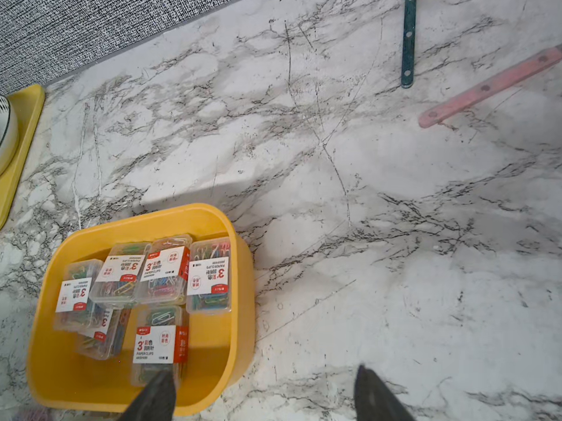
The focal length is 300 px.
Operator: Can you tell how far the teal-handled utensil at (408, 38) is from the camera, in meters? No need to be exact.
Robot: Around 0.33 m.
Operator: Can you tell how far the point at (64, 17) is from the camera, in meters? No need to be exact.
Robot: Around 0.51 m.
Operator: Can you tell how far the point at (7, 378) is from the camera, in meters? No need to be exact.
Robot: Around 0.38 m.
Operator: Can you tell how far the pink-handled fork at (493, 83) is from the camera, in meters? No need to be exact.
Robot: Around 0.29 m.
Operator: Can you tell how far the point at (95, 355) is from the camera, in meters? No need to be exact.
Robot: Around 0.31 m.
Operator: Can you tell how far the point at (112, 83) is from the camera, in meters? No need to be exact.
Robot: Around 0.53 m.
